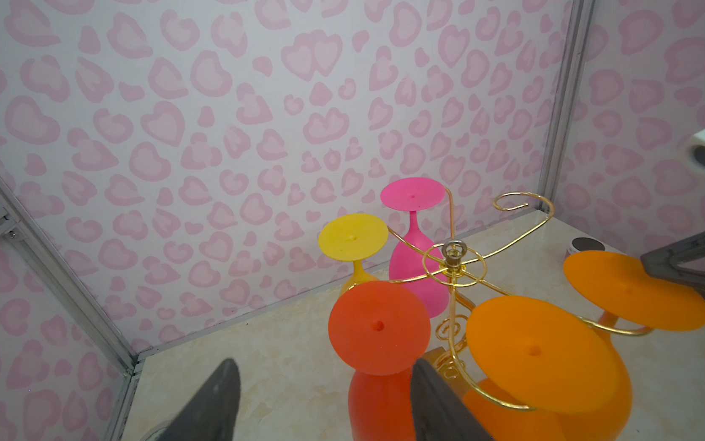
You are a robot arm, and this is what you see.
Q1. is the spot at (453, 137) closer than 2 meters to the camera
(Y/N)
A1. Y.

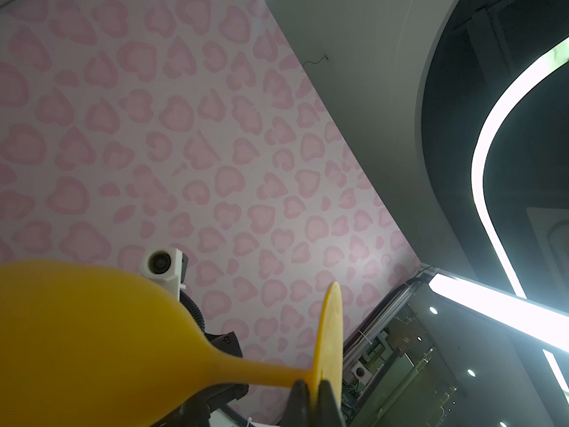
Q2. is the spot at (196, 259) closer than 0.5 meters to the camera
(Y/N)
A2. N.

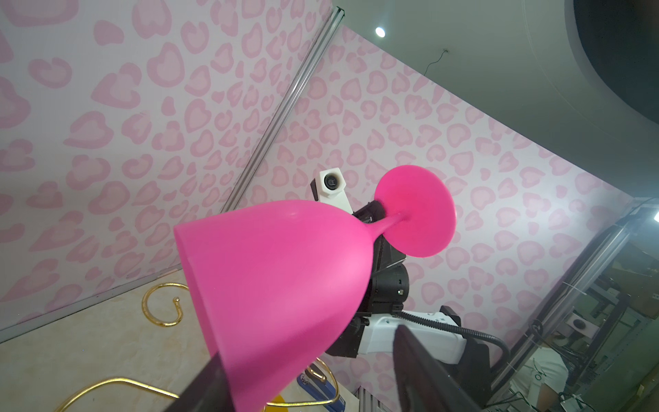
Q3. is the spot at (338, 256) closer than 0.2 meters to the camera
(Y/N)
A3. Y.

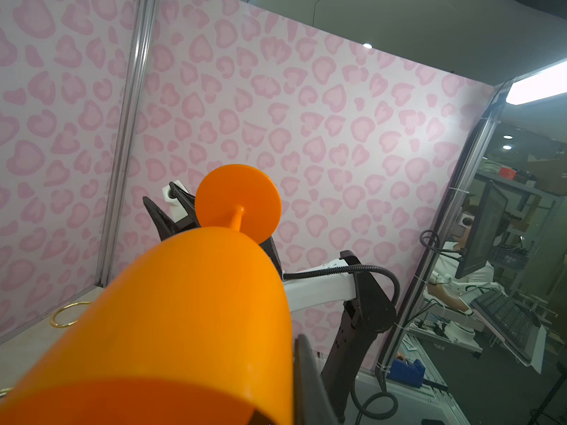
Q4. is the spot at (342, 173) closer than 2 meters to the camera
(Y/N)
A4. Y.

